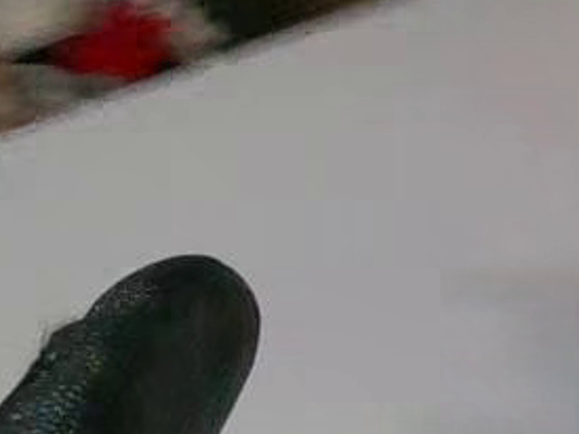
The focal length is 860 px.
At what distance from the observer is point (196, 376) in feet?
0.291

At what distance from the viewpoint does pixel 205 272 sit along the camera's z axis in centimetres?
9.7

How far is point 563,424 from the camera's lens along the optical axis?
0.853 feet

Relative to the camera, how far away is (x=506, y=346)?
29.2 centimetres

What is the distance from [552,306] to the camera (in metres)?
0.300
